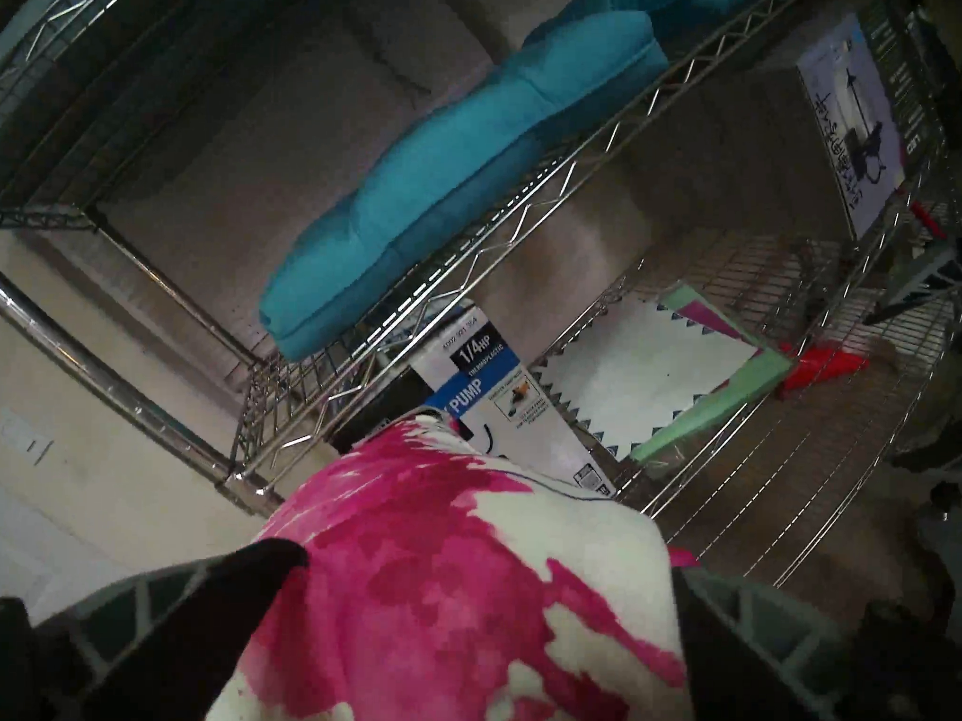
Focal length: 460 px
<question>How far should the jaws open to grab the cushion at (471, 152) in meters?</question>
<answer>roughly 0.109 m</answer>
